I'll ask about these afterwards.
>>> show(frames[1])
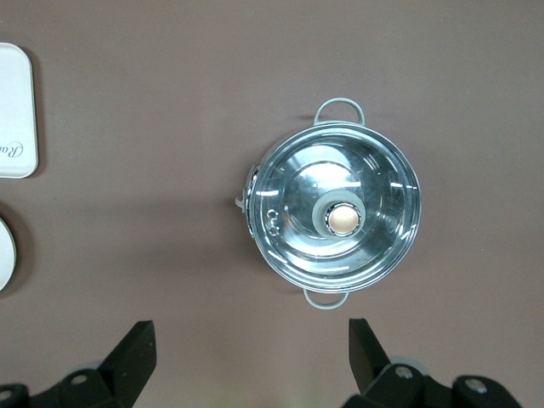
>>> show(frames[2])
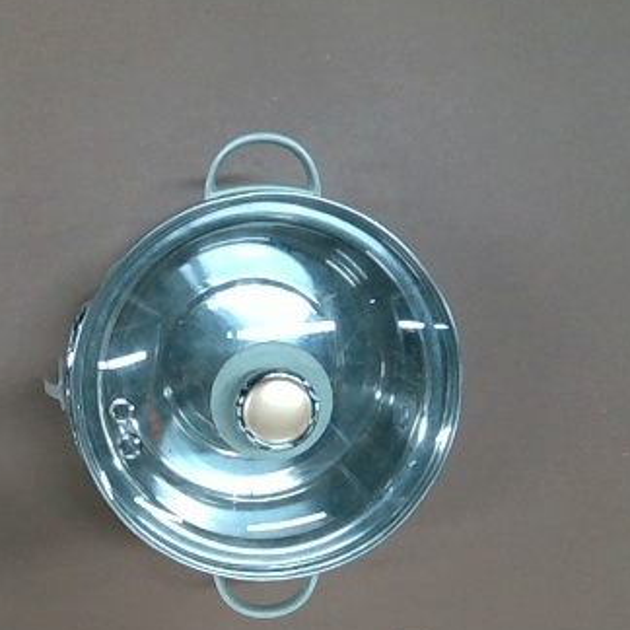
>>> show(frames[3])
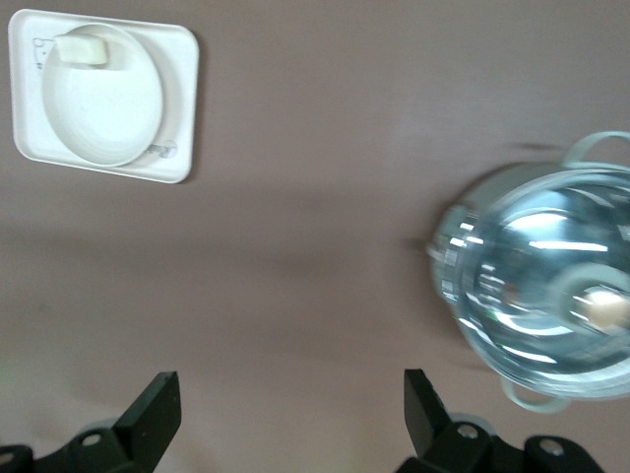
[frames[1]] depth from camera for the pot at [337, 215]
40.9 cm.

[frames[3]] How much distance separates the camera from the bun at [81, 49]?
52.3 cm.

